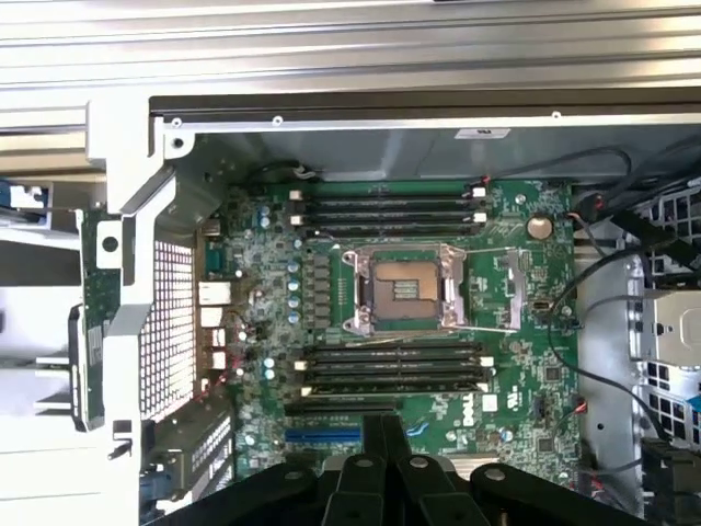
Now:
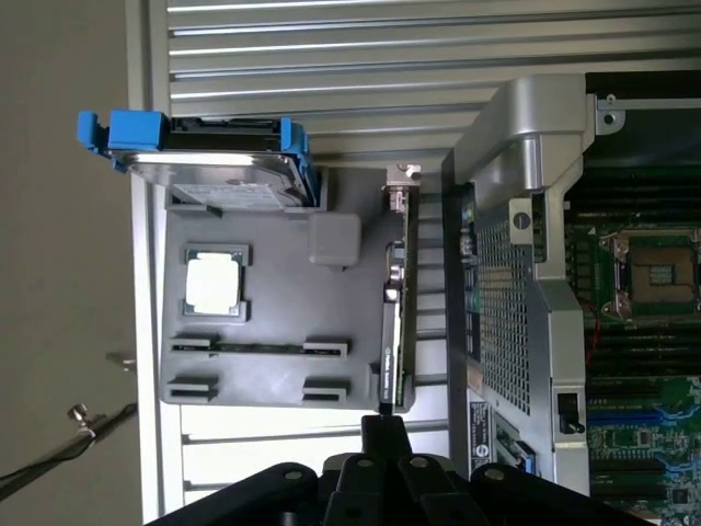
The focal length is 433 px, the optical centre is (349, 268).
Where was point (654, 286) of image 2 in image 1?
[397, 301]
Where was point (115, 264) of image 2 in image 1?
hidden
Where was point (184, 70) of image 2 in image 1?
out of view
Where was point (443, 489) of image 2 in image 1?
on the gripper
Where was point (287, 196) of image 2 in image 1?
out of view
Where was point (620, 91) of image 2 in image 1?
[188, 115]
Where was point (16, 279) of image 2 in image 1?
out of view
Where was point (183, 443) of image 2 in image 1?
out of view
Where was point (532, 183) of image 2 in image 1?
[110, 208]
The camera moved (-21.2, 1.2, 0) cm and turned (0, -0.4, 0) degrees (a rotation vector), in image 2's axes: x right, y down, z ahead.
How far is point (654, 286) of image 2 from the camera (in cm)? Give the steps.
Same point in image 1: (397, 301)
Lens distortion: small
Without the rotation = (397, 301) rotated by (0, 0.4, 0) degrees = (400, 301)
Disparity in x = 400 - 654 = -254 px
Pixels from centre = 400 - 349 = 51 px
Depth = (focal length · move right - pixels from centre · move ahead) / disparity = (433 · (-21.2) - 51 · 0) / (-254) = (-9179.6 - 0) / (-254) = -9179.6 / (-254) = 36.1 cm
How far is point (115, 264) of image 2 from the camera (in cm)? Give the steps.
Same point in image 1: hidden, so can't triangulate
Depth by eye ≈ 116.6 cm
